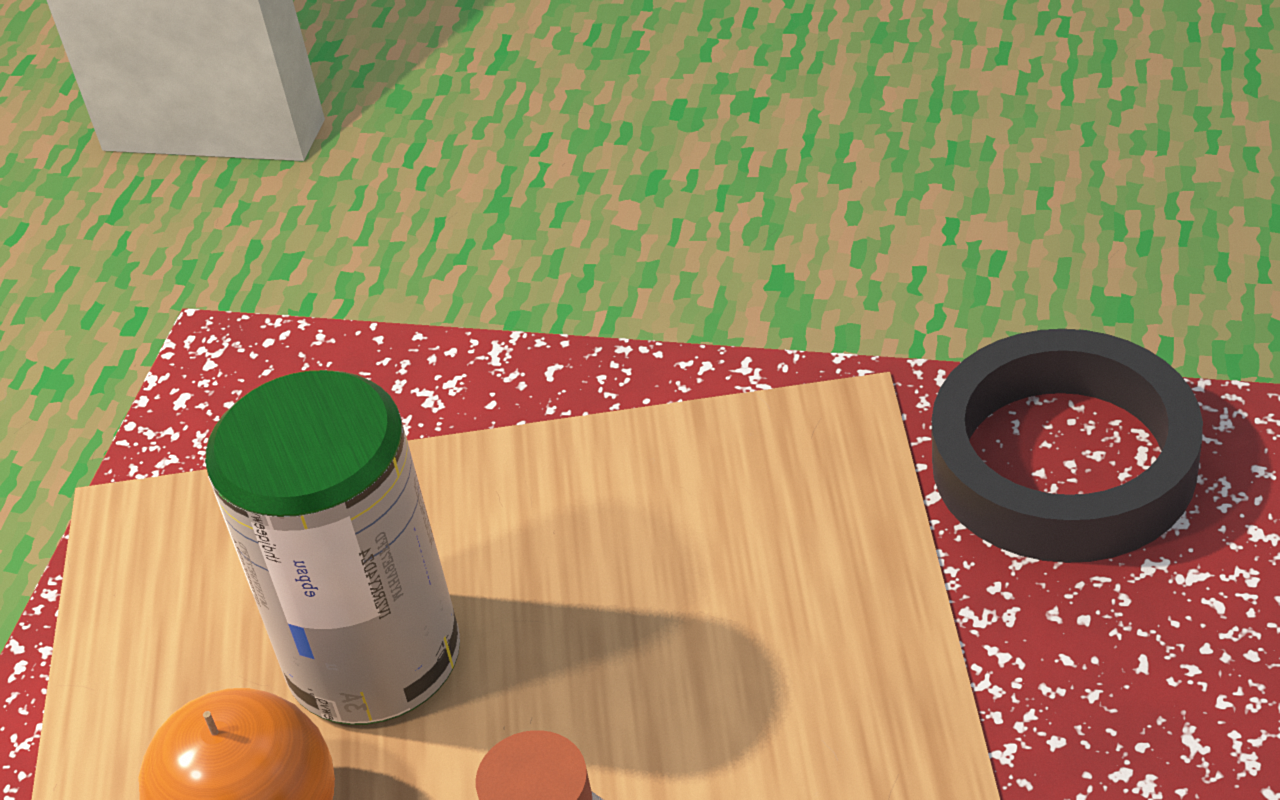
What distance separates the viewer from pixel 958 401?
0.796 metres

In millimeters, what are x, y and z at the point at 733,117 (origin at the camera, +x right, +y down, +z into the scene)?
(112, -339, 2472)

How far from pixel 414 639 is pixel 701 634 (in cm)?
10.8

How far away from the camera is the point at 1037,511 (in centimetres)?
75.2

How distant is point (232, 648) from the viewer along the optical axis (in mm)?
777

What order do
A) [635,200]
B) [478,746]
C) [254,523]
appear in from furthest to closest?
[635,200] > [478,746] > [254,523]

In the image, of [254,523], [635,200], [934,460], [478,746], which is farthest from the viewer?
[635,200]

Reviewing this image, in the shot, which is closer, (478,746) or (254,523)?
(254,523)

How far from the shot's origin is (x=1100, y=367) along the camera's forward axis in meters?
0.809

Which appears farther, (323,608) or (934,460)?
(934,460)

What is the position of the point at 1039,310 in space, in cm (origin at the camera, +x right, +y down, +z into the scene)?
(42.3, -9.5, 218.1)

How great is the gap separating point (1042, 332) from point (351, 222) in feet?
5.507

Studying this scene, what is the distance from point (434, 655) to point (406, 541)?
60mm

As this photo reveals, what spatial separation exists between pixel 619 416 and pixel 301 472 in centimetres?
20.2

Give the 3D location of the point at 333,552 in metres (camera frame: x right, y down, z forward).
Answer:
(-0.100, 0.050, 0.675)

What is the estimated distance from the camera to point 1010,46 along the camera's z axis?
2.511 metres

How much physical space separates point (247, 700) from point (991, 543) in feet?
0.922

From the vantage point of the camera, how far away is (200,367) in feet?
2.928

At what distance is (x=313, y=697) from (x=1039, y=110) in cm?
183.6

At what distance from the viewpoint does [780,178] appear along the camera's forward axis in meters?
2.382

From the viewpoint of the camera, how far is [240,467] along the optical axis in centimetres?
67.2

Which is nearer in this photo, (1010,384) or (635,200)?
(1010,384)

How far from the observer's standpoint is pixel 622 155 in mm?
2444
